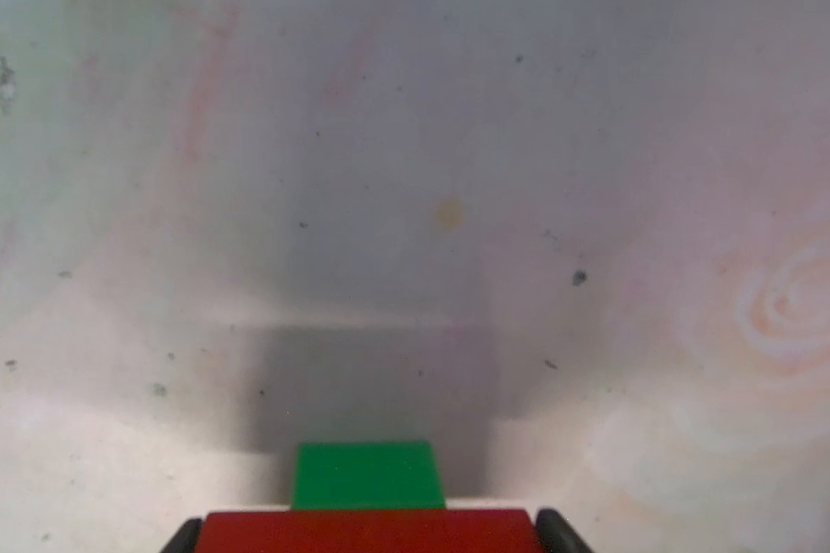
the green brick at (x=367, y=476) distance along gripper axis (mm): 11
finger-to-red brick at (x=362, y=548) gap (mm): 15
